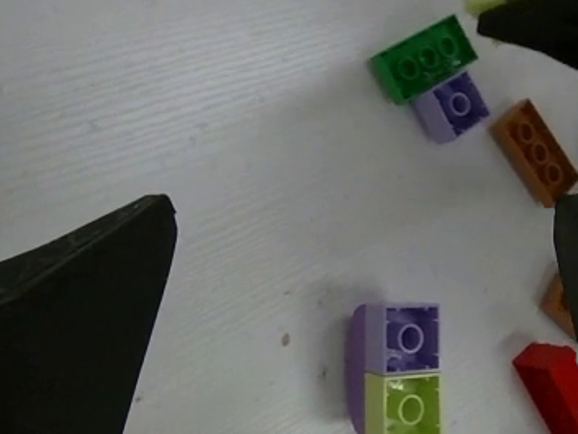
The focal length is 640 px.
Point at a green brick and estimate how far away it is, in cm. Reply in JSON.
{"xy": [424, 59], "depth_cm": 37.6}
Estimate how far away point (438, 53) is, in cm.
37.6
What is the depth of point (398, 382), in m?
0.295
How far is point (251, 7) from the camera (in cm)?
33.8
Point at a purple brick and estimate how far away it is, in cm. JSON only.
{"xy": [451, 108], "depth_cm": 36.1}
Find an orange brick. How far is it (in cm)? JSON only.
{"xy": [523, 136], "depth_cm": 40.5}
